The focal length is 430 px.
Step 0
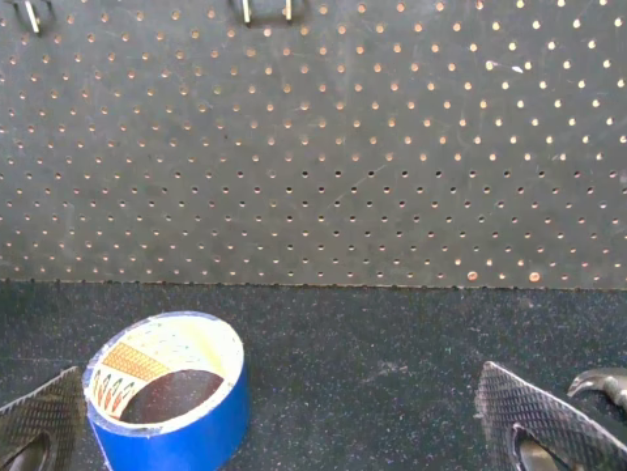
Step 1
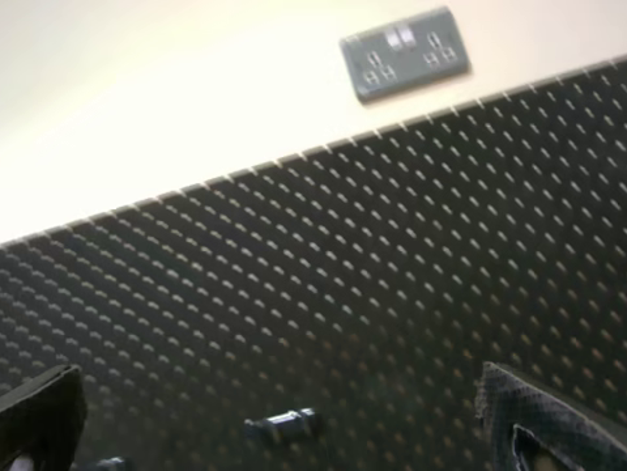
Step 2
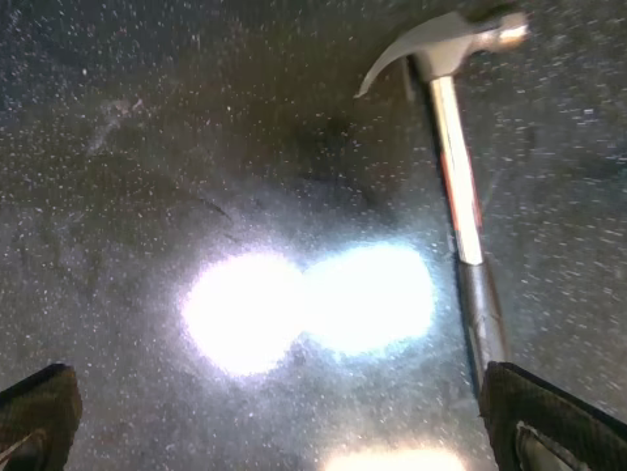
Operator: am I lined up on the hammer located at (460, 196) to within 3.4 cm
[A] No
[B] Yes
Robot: A
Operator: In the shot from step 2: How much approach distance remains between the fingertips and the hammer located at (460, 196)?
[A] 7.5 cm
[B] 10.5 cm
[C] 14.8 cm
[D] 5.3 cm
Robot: B
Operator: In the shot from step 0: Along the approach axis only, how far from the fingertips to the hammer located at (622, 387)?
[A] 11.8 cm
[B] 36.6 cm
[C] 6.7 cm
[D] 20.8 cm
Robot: A
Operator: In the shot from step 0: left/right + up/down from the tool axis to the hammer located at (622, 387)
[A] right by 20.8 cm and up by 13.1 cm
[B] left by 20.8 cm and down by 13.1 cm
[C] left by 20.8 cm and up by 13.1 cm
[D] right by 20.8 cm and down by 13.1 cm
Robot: D
